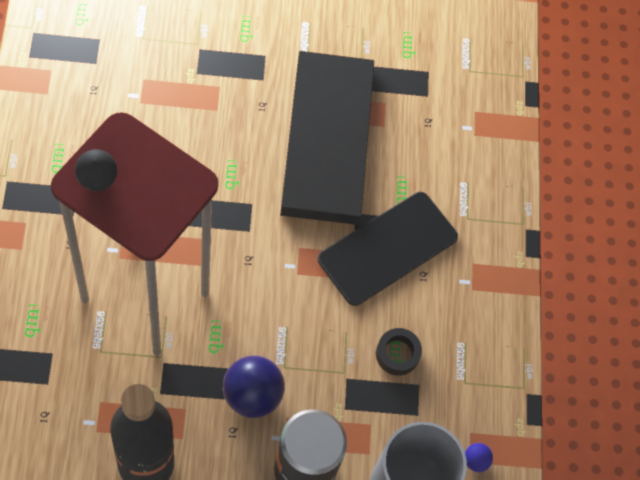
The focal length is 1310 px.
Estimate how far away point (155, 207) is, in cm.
119.8
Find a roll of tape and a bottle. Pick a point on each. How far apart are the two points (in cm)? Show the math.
Roll of tape: at (404, 338), depth ~ 146.1 cm
Bottle: at (142, 436), depth ~ 122.8 cm
Gap across the image ~ 27.1 cm
Depth gap = 146.1 - 122.8 = 23.3 cm
Straight-line distance = sqrt(gap across the image**2 + depth gap**2) = sqrt(27.1**2 + 23.3**2) = 35.7 cm
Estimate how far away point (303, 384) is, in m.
1.442
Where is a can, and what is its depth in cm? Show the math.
Location: (310, 447)
Edges: (279, 444), (346, 444)
Size in the image = 346 - 279 = 67 px
Actual size ~ 6.6 cm
Depth = focal length * actual size / size in the image = 1310 * 6.6 / 67 = 129.0 cm
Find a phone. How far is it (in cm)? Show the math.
Location: (387, 248)
Edges: (370, 221), (405, 274)
Size in the image = sqrt((405 - 370)**2 + (274 - 221)**2) = 64 px
Actual size ~ 7.6 cm
Depth = focal length * actual size / size in the image = 1310 * 7.6 / 64 = 155.6 cm
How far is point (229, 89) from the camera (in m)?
1.583
